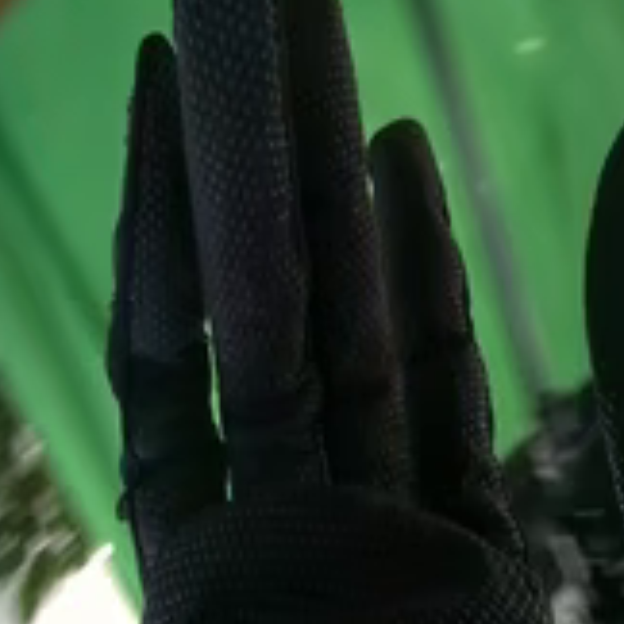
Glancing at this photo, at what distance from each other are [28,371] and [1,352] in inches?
2.91

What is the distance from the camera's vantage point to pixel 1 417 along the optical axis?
2.506 metres

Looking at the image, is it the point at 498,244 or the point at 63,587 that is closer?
the point at 498,244

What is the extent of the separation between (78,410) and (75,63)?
21.97 inches

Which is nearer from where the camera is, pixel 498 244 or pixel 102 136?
pixel 498 244

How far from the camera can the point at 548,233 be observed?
52.58 inches

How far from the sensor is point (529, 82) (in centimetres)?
126.4

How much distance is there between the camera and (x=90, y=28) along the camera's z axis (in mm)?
1174

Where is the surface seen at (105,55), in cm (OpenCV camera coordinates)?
(-55.2, -38.7, 118.2)

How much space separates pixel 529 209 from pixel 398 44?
547mm

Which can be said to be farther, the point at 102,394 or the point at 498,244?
the point at 102,394

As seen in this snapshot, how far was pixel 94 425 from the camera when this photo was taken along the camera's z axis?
133.0 cm

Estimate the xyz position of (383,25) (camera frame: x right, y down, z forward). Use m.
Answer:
(0.183, -0.414, 1.098)

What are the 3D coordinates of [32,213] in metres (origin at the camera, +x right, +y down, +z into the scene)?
(-0.774, -0.154, 1.235)

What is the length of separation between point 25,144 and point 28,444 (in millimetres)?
1857

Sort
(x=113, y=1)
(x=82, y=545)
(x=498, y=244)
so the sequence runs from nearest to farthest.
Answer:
(x=498, y=244) < (x=113, y=1) < (x=82, y=545)

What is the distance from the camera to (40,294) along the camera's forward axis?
49.73 inches

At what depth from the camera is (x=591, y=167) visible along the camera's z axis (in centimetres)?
130.6

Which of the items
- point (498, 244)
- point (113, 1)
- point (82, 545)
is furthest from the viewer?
point (82, 545)

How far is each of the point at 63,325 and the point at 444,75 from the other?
4.069ft

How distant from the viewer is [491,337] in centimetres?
121.9

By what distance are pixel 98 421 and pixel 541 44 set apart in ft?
4.804

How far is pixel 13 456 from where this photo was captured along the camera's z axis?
259.0cm
